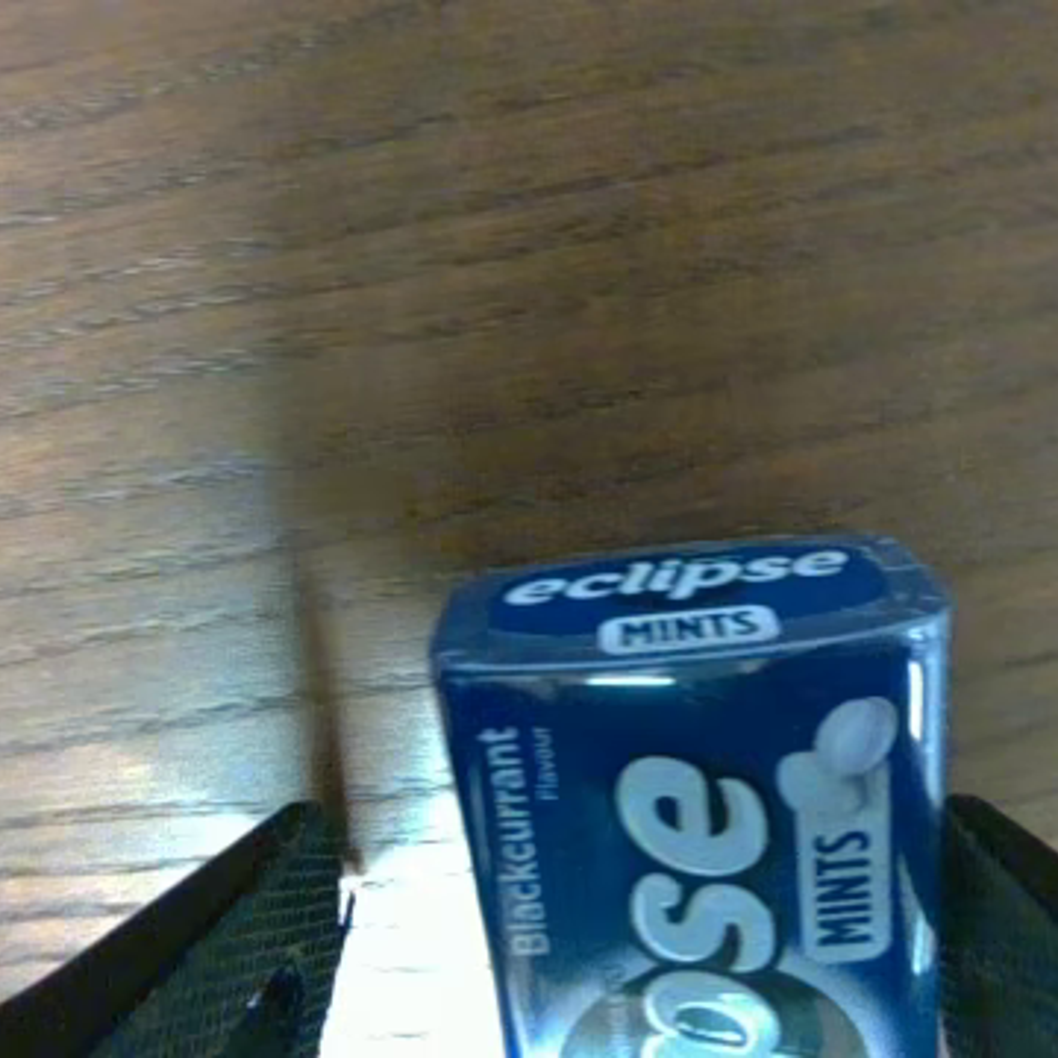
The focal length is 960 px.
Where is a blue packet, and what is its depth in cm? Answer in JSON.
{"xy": [692, 689], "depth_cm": 6.9}
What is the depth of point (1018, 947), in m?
0.071
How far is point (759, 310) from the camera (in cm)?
8.4
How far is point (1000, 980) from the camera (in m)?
0.074
